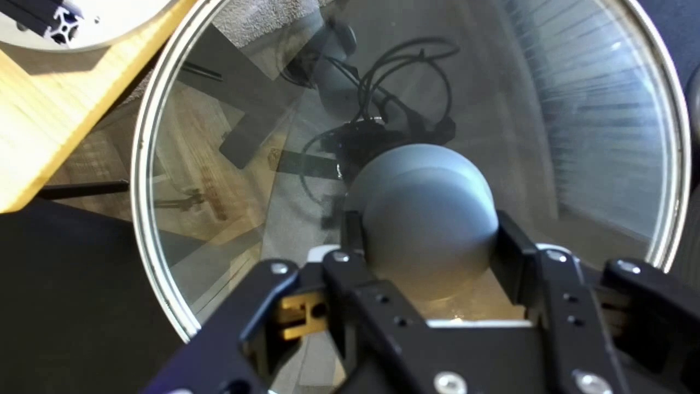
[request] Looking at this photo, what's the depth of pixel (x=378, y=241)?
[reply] The camera sees pixel (x=378, y=241) at a depth of 15.6 centimeters.
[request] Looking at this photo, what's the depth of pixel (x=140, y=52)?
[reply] The camera sees pixel (x=140, y=52) at a depth of 32.7 centimeters.
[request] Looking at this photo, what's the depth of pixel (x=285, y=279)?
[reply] The camera sees pixel (x=285, y=279) at a depth of 11.3 centimeters.
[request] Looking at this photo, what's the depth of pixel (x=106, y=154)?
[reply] The camera sees pixel (x=106, y=154) at a depth of 113.3 centimeters.
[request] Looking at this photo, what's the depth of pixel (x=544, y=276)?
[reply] The camera sees pixel (x=544, y=276) at a depth of 11.1 centimeters.
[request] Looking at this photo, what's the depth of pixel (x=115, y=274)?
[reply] The camera sees pixel (x=115, y=274) at a depth of 59.2 centimeters.
